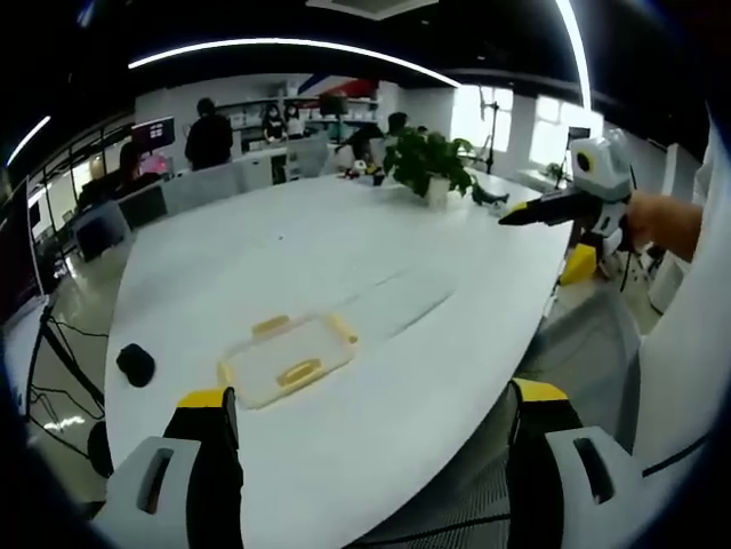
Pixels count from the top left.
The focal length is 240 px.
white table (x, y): x=343, y=246
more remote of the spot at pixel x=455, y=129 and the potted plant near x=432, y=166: the spot at pixel x=455, y=129
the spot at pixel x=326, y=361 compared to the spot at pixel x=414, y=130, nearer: the spot at pixel x=326, y=361
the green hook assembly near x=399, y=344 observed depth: green hook assembly not found
